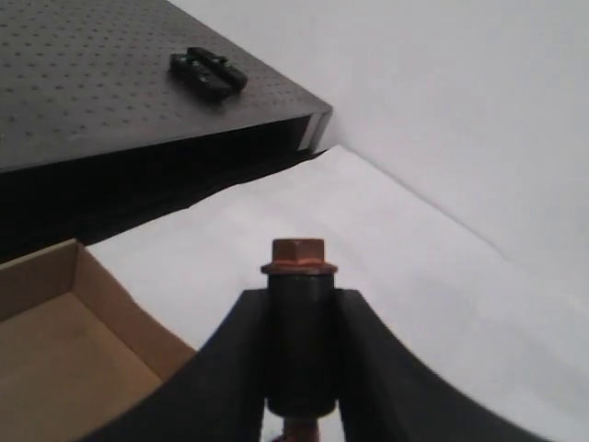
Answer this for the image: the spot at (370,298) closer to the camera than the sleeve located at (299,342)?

no

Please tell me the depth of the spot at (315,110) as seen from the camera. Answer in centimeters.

72.8 centimeters

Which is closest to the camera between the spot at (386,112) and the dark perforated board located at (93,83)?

the dark perforated board located at (93,83)

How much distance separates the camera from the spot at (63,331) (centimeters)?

31.7 centimeters

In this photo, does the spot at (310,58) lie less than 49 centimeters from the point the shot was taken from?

no

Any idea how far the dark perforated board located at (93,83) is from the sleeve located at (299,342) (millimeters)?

491 millimeters

